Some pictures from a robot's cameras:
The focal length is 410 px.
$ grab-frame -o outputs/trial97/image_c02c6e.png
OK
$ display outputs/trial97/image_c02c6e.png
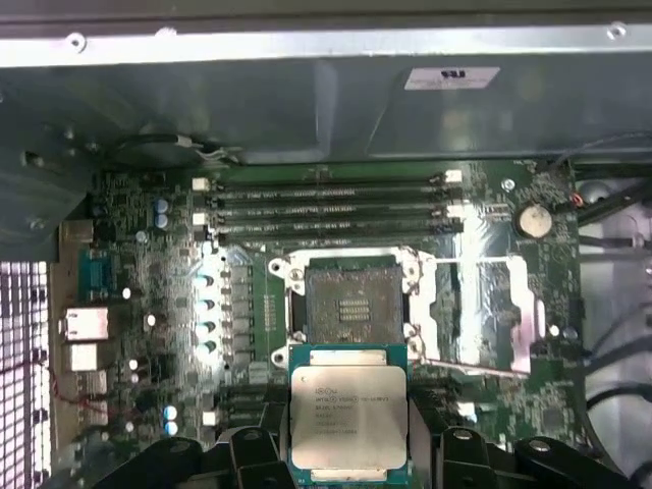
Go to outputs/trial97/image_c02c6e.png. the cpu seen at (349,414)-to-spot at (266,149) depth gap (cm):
8.1
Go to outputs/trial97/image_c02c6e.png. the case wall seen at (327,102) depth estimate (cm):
16.0
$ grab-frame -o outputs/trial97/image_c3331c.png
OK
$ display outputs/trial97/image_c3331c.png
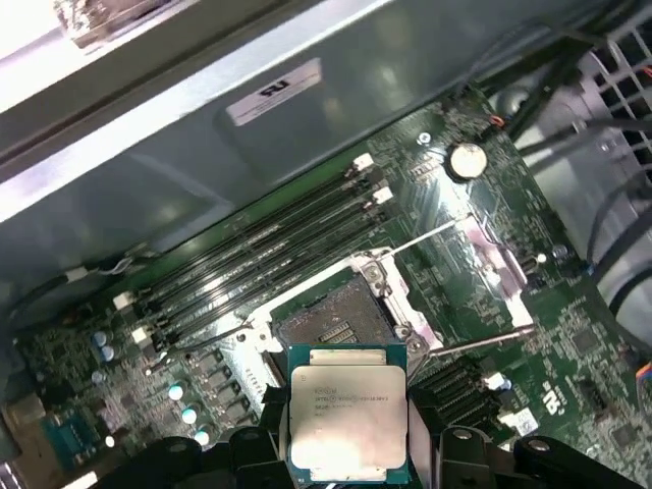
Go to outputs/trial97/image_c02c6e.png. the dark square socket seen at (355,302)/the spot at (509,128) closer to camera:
spot at (509,128)
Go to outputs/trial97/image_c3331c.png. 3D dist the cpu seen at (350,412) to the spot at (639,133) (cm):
22.7
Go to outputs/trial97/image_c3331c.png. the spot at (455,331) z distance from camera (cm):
23.0
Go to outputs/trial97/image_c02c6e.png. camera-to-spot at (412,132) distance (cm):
20.3
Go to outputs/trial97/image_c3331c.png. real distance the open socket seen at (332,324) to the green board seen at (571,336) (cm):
13.7
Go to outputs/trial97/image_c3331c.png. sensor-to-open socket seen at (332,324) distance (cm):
22.6
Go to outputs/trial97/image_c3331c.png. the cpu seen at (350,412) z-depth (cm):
14.8
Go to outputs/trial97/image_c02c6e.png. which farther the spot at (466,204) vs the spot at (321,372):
spot at (466,204)
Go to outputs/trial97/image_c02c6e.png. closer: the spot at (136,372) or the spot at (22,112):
spot at (22,112)
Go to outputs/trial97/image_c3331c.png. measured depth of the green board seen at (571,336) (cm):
23.0
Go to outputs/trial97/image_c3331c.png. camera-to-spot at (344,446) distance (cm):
14.8
